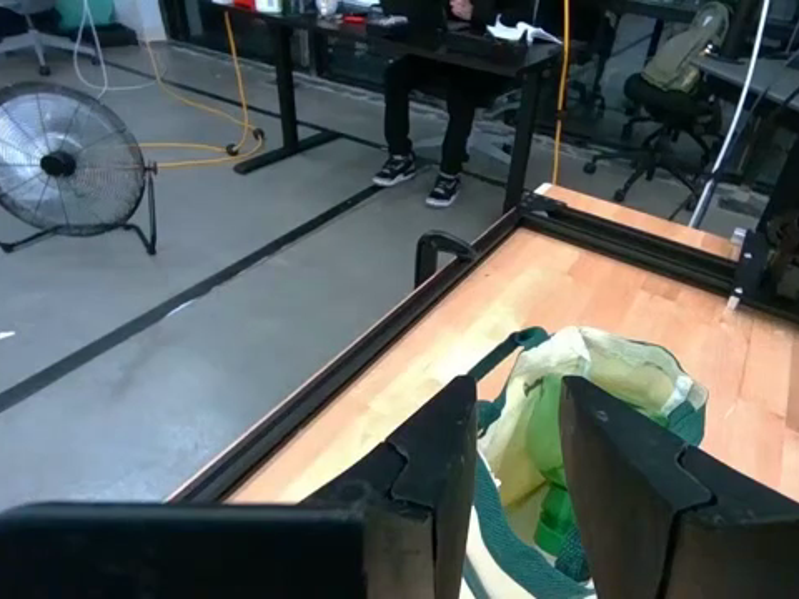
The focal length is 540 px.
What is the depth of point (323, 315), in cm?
195.8
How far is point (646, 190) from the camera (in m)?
3.127
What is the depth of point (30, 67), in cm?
377.2
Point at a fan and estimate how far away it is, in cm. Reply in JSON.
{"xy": [64, 172], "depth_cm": 200.6}
